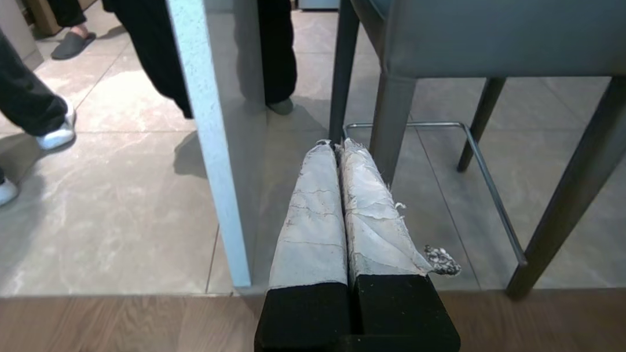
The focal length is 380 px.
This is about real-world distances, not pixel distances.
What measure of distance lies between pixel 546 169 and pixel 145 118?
1.31 meters

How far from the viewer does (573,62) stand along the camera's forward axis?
446mm

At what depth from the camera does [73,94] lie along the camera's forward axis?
142.0cm

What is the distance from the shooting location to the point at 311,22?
6.456ft

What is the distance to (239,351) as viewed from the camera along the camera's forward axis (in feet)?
2.36

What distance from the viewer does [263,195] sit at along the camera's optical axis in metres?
1.03

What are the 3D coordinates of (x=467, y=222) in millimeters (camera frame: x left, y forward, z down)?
(-397, 978, 118)

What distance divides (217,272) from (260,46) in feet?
2.07

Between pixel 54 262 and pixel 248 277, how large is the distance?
1.559 feet

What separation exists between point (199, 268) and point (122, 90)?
94.9cm

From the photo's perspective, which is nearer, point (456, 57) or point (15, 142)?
point (456, 57)

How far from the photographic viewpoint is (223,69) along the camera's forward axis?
1.723 feet

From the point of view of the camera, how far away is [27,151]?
115.4 centimetres

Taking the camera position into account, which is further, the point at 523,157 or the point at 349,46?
the point at 523,157

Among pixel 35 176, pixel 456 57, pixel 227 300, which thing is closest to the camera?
pixel 456 57

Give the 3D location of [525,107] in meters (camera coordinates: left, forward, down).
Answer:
(-0.775, 1.386, -0.249)

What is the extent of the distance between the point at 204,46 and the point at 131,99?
110.8 centimetres

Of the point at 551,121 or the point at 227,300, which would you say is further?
the point at 551,121

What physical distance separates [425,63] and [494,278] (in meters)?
0.62

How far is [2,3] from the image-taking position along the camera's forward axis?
1.39 m

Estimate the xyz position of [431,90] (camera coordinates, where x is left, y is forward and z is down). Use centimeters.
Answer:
(-45.6, 146.7, -33.4)

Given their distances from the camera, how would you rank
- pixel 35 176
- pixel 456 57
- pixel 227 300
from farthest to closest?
pixel 35 176 → pixel 227 300 → pixel 456 57

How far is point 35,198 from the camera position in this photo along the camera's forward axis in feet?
3.31
